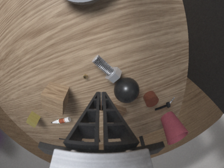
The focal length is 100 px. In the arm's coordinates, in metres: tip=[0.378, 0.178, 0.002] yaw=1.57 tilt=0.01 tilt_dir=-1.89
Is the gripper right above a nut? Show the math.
Nut: pixel (85, 78)
Going straight down, the gripper lands at: (101, 67)
Error right in the picture ≈ -0.037 m
Error up in the picture ≈ -0.036 m
Picture right, in the arm's axes = (cos(yaw), sin(yaw)) = (cos(1.57), sin(1.57)) = (0.001, 1.000)
Picture up, in the arm's axes = (-sin(yaw), cos(yaw)) = (-1.000, 0.001)
Move = error right × picture right + error up × picture up = -0.037 × (0.001, 1.000) + (-0.036) × (-1.000, 0.001) = (0.036, -0.037) m
New position = tip + move = (0.378, 0.178) + (0.036, -0.037) = (0.414, 0.141) m
Distance to move = √(0.036² + (-0.037)²) = 0.052 m
Lined up (within 0.02 m)? 0.052 ≥ 0.02, so no
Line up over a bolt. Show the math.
Bolt: pixel (108, 69)
Going straight down, the gripper lands at: (101, 67)
Error right in the picture ≈ 0.012 m
Error up in the picture ≈ -0.005 m
Picture right, in the arm's axes = (cos(yaw), sin(yaw)) = (cos(1.57), sin(1.57)) = (0.001, 1.000)
Picture up, in the arm's axes = (-sin(yaw), cos(yaw)) = (-1.000, 0.001)
Move = error right × picture right + error up × picture up = 0.012 × (0.001, 1.000) + (-0.005) × (-1.000, 0.001) = (0.005, 0.012) m
New position = tip + move = (0.378, 0.178) + (0.005, 0.012) = (0.383, 0.190) m
Distance to move = √(0.005² + 0.012²) = 0.013 m
Lined up before the move (within 0.02 m)? 0.013 < 0.02, so yes
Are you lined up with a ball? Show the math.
Ball: pixel (126, 90)
Going straight down, the gripper lands at: (101, 67)
Error right in the picture ≈ 0.048 m
Error up in the picture ≈ -0.036 m
Picture right, in the arm's axes = (cos(yaw), sin(yaw)) = (cos(1.57), sin(1.57)) = (0.001, 1.000)
Picture up, in the arm's axes = (-sin(yaw), cos(yaw)) = (-1.000, 0.001)
Move = error right × picture right + error up × picture up = 0.048 × (0.001, 1.000) + (-0.036) × (-1.000, 0.001) = (0.036, 0.048) m
New position = tip + move = (0.378, 0.178) + (0.036, 0.048) = (0.414, 0.226) m
Distance to move = √(0.036² + 0.048²) = 0.060 m
Lined up (within 0.02 m)? 0.060 ≥ 0.02, so no
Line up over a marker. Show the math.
Marker: pixel (62, 120)
Going straight down, the gripper lands at: (101, 67)
Error right in the picture ≈ -0.128 m
Error up in the picture ≈ -0.191 m
Picture right, in the arm's axes = (cos(yaw), sin(yaw)) = (cos(1.57), sin(1.57)) = (0.001, 1.000)
Picture up, in the arm's axes = (-sin(yaw), cos(yaw)) = (-1.000, 0.001)
Move = error right × picture right + error up × picture up = -0.128 × (0.001, 1.000) + (-0.191) × (-1.000, 0.001) = (0.191, -0.128) m
New position = tip + move = (0.378, 0.178) + (0.191, -0.128) = (0.569, 0.050) m
Distance to move = √(0.191² + (-0.128)²) = 0.230 m
Lined up before the move (within 0.02 m)? 0.230 ≥ 0.02, so no
